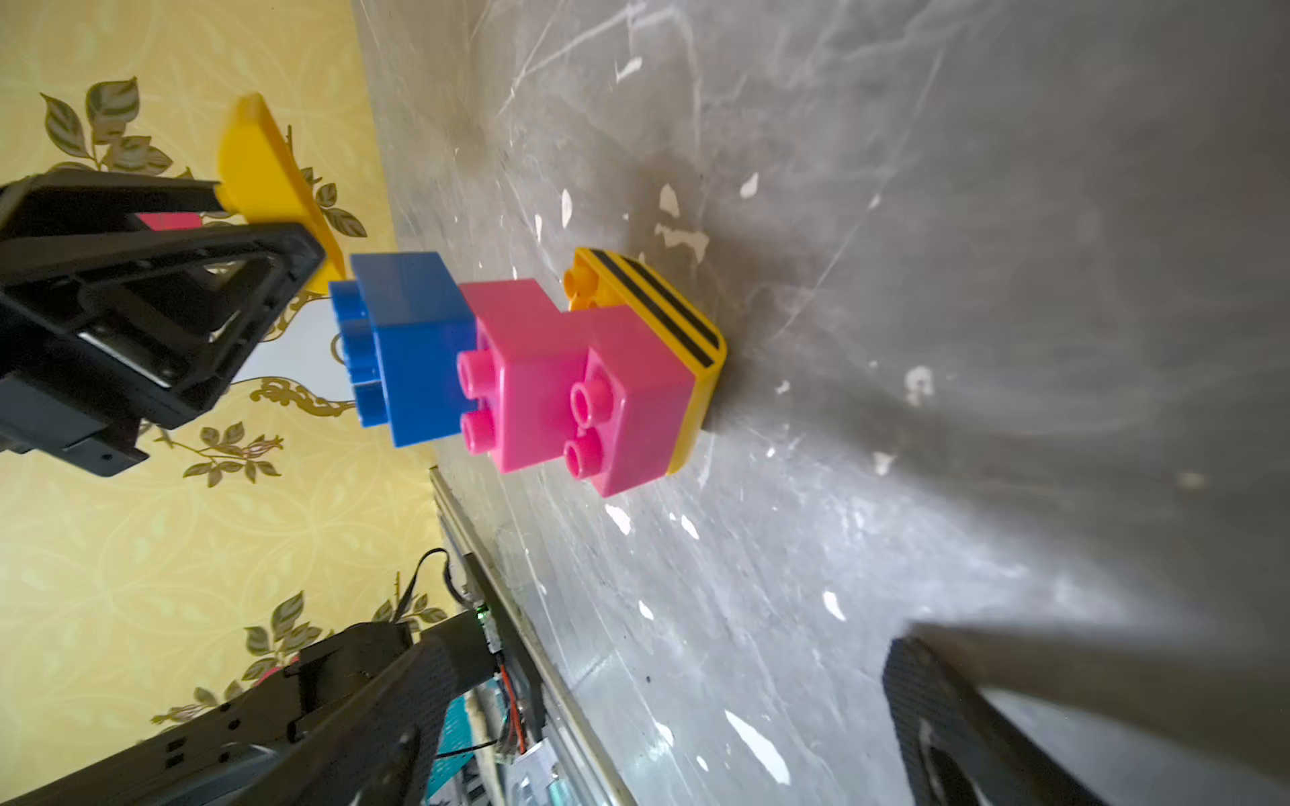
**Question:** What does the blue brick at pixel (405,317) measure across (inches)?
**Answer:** roughly 1.2 in

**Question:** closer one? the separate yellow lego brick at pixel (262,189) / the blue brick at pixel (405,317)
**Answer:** Pretty sure it's the blue brick.

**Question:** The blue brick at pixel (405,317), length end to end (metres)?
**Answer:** 0.044 m.

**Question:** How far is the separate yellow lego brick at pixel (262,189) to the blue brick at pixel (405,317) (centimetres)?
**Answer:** My estimate is 11.5 cm.

